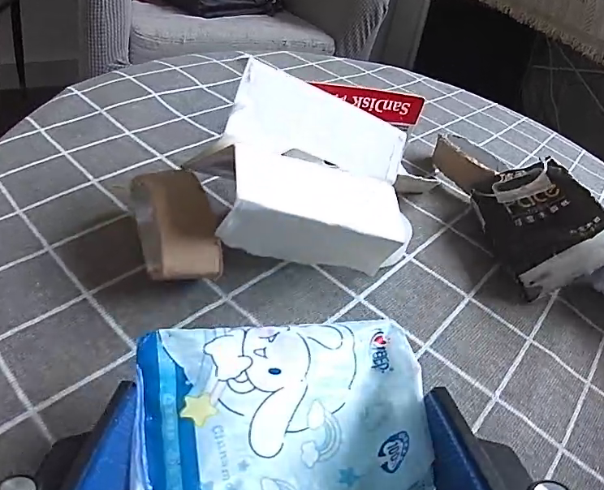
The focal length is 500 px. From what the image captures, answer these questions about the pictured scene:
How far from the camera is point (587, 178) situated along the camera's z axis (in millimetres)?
351

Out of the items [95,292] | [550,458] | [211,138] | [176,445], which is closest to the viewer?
[176,445]

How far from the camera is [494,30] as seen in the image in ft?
4.91

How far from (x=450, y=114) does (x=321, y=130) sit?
237 millimetres

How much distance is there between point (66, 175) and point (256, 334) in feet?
0.51

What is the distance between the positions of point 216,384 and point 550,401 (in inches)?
5.10

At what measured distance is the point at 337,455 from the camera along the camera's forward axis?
107 millimetres

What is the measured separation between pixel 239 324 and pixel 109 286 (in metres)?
0.05

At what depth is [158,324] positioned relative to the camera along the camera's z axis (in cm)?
16.4

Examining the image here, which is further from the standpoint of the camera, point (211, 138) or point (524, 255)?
point (211, 138)

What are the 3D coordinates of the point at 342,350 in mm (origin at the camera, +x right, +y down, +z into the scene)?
(11, 27, 127)

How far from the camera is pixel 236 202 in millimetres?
155

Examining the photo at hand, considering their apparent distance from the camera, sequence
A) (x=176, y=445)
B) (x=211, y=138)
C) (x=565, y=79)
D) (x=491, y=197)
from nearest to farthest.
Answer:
(x=176, y=445)
(x=491, y=197)
(x=211, y=138)
(x=565, y=79)

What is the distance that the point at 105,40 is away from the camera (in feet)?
2.96

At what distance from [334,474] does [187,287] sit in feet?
0.33

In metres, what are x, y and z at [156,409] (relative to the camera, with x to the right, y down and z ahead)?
(-0.033, 0.037, 0.106)

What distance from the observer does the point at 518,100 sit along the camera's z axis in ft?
5.55

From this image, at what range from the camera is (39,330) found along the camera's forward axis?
0.496ft

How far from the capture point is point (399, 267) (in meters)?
0.21

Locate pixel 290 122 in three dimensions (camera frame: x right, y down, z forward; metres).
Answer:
(-0.004, -0.045, 0.180)

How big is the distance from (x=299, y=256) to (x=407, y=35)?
156.8cm

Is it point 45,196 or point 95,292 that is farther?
point 45,196

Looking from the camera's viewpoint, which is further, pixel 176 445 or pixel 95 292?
pixel 95 292
